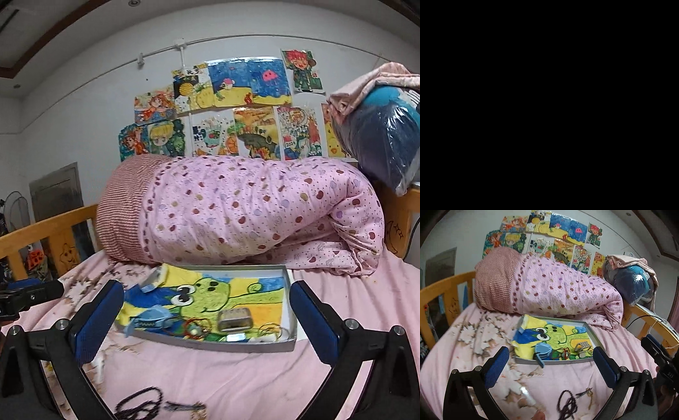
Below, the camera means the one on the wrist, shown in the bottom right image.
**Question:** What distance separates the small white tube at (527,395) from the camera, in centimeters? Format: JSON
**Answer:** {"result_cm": 19.2}

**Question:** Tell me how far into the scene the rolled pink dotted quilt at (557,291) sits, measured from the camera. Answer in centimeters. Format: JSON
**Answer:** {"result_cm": 45.2}

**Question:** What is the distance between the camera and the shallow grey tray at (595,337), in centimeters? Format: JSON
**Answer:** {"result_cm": 43.2}

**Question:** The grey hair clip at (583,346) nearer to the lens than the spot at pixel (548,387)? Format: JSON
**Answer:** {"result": false}

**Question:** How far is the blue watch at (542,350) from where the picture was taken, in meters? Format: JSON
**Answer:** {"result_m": 0.296}

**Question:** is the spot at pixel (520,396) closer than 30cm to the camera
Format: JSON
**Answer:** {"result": true}

